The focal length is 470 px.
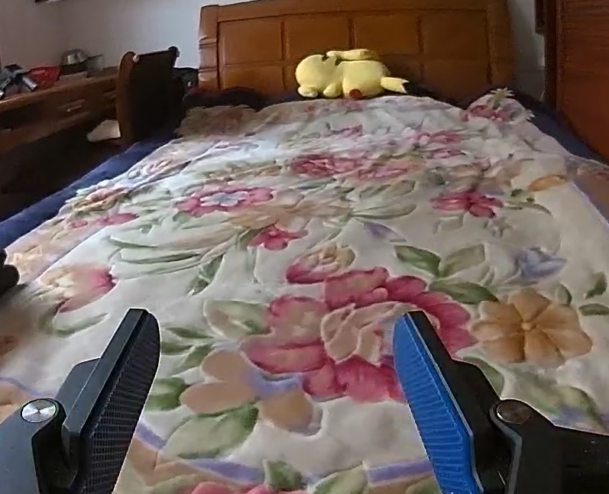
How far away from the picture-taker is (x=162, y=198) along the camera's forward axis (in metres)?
1.01

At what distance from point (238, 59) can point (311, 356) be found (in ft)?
5.78

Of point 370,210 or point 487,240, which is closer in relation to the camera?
point 487,240

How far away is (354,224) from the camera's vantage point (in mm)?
805

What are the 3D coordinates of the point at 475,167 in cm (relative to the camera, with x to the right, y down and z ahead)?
(39.6, -17.6, 102.5)

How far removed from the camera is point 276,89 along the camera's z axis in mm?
1958

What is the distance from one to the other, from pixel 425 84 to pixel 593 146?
32.47 inches

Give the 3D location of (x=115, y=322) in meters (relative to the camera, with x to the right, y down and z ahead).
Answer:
(-0.236, 0.100, 0.558)

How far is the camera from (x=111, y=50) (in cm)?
211.9

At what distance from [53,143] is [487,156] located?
1603 millimetres

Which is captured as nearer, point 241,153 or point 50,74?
point 241,153

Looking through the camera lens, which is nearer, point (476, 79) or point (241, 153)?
point (241, 153)

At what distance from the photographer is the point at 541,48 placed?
1.79 metres

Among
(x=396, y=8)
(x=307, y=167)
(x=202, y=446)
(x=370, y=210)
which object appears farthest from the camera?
(x=396, y=8)

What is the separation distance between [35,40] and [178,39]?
739 mm

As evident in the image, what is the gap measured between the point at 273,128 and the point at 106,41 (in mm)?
1219

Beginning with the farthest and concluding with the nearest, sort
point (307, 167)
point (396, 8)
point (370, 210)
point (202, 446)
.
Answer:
point (396, 8) > point (307, 167) > point (370, 210) > point (202, 446)

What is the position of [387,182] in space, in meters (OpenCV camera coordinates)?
(0.181, -0.137, 1.006)

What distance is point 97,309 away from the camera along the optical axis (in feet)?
1.92

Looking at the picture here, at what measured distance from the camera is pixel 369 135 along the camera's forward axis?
1.48 meters

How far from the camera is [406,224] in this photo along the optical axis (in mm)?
792

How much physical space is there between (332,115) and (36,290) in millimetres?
1263

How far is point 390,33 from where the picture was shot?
5.986 ft
